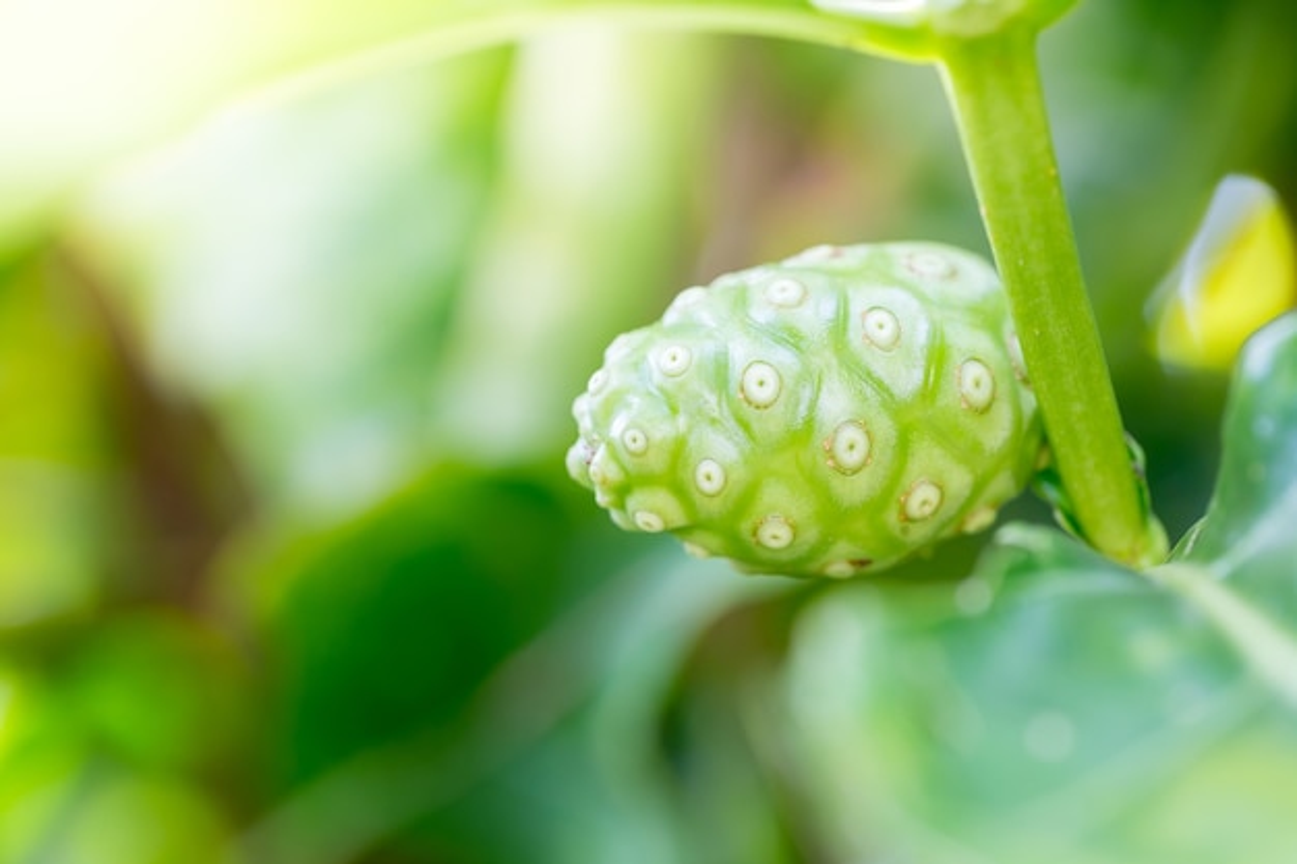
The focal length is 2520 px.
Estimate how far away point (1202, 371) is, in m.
0.425
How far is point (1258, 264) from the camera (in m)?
0.425
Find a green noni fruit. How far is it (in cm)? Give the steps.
Pixel: (817, 413)
Opposite edges: (568, 454), (1024, 376)
Size in the image = √((1024 - 568)² + (454 - 376)²) = 463 px
Real size ≈ 5.2 cm
Depth = focal length × real size / size in the image = 2520 × 5.2 / 463 = 28.3 cm
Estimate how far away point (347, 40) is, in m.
0.338
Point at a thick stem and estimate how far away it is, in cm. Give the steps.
Pixel: (1045, 280)
Opposite edges: (978, 40), (1119, 558)
Size in the image = √((1119 - 978)² + (558 - 40)²) = 537 px
Real size ≈ 6.1 cm
Depth = focal length × real size / size in the image = 2520 × 6.1 / 537 = 28.6 cm
